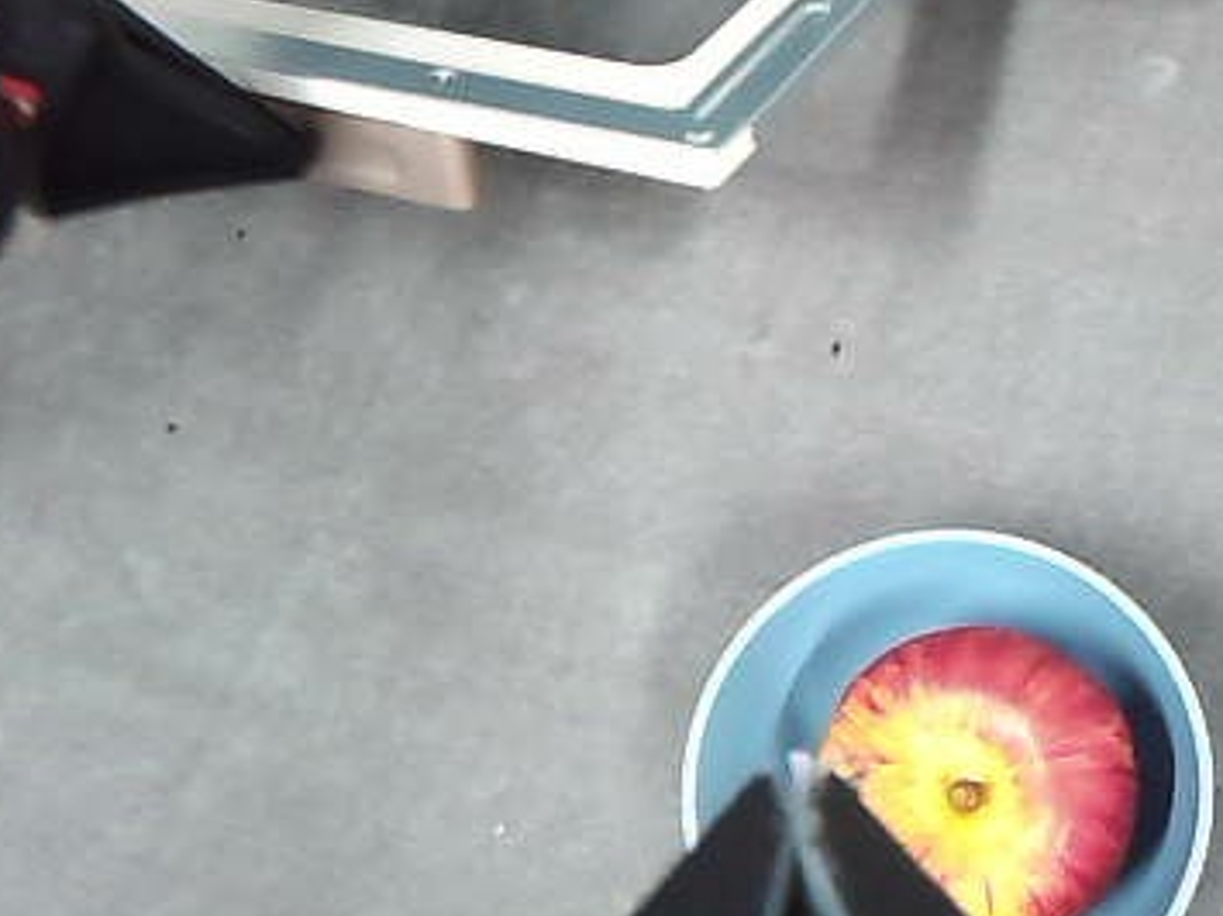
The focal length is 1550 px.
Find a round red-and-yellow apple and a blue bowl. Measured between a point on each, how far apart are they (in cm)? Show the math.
Round red-and-yellow apple: at (976, 738), depth ≈ 34.9 cm
Blue bowl: at (880, 594), depth ≈ 38.9 cm
Offset in the image plane ≈ 3.6 cm
Depth offset = 38.9 − 34.9 = 4.0 cm
Total distance = √(offset in the image plane² + depth offset²) = √(3.6² + 4.0²) = 5.4 cm
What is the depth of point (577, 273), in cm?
49.4
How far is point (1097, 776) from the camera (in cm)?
34.4
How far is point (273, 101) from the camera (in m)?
0.429
